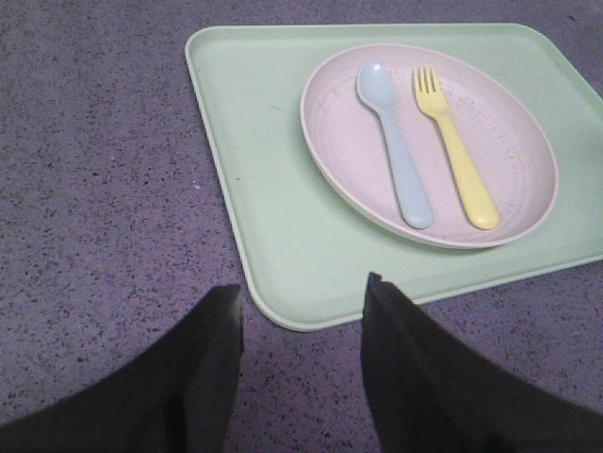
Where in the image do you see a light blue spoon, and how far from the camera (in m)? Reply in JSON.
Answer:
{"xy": [401, 160], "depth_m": 0.343}

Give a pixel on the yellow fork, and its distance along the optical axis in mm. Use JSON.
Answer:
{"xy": [457, 165], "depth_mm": 352}

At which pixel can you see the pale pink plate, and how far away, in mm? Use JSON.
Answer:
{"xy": [510, 123], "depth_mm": 386}

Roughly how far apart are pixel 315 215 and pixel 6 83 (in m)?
0.236

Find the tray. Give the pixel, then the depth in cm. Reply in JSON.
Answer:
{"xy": [273, 189], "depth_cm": 32.0}

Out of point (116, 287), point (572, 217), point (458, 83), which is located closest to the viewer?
point (116, 287)

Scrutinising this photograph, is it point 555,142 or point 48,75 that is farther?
point 555,142

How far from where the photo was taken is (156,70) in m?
0.365

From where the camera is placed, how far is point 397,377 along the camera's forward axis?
0.090m

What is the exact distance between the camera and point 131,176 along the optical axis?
11.99 inches

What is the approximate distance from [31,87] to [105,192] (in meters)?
0.107

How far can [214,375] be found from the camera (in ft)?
0.293

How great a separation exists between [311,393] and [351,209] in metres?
0.126

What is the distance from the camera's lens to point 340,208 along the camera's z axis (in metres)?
0.322

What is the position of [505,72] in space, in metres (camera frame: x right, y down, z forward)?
(0.200, -0.131, 0.457)

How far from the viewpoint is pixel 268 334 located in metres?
0.263

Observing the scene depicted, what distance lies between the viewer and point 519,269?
321mm

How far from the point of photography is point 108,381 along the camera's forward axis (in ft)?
0.238

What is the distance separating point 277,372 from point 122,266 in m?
0.107

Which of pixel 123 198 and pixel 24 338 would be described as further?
pixel 123 198

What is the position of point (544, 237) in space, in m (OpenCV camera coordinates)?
(0.178, 0.023, 0.343)
